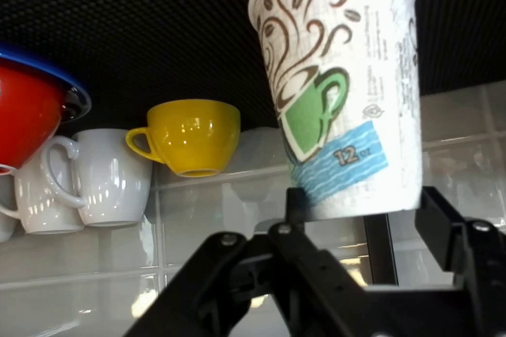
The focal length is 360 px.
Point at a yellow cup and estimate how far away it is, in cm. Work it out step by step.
Pixel: (193, 138)
Endpoints: (125, 134), (238, 140)
Size in pixels = sqrt((238 - 125)^2 + (140 - 134)^2) = 113 px
Actual size ≈ 11.3 cm
Depth = focal length * actual size / size in pixels = 360 * 11.3 / 113 = 36.0 cm
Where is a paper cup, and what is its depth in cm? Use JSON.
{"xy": [348, 104], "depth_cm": 14.1}
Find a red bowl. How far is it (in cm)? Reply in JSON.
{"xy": [18, 109], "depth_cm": 21.2}
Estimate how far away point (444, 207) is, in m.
0.143
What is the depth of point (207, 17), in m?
0.207
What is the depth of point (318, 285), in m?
0.088
